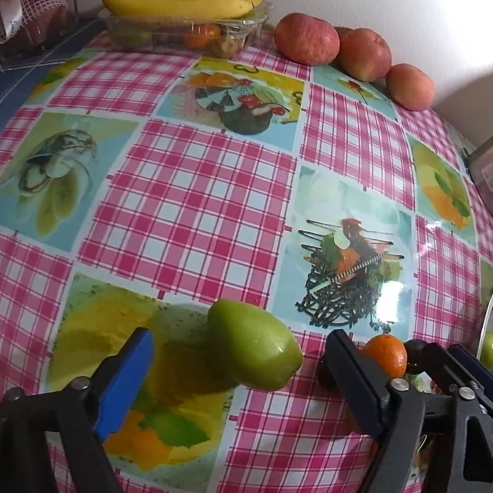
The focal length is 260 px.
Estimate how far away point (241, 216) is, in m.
0.167
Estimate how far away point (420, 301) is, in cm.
17.4
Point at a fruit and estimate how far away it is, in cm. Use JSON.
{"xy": [259, 352], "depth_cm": 11.2}
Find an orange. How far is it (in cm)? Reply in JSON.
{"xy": [386, 349], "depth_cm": 12.6}
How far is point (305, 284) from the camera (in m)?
0.162
